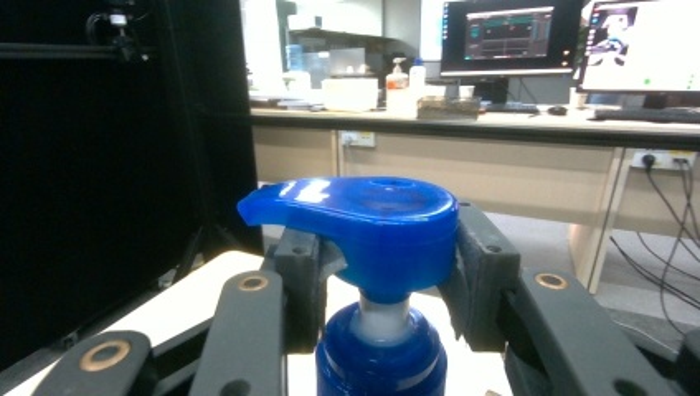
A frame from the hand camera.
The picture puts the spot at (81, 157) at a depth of 1.19 m.
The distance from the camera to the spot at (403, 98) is 1.60 m.
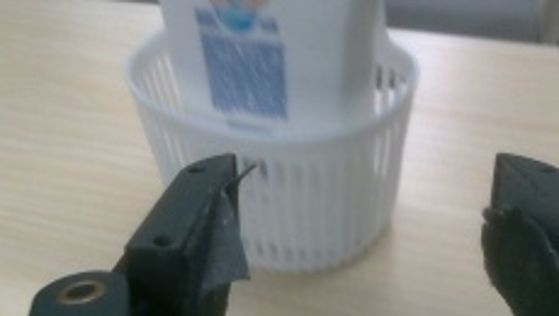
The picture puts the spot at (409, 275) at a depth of 0.27 m.
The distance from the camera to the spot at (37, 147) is 0.37 m.
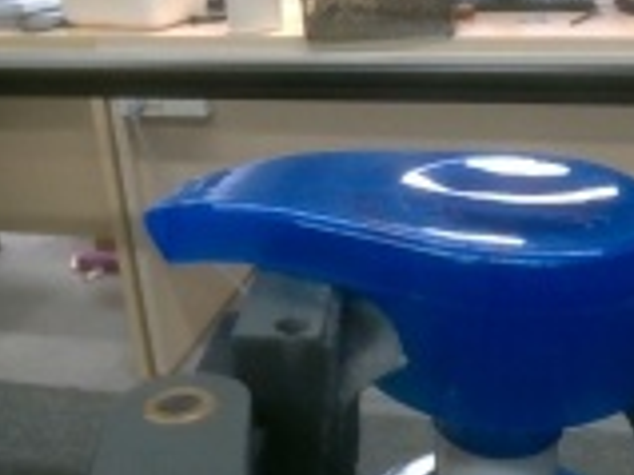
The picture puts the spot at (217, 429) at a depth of 0.07 m.
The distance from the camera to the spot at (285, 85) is 1.10 m.
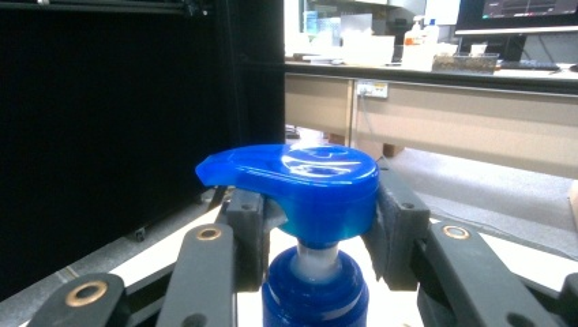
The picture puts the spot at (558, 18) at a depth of 1.41 m.
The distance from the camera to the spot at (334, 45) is 2.02 m.
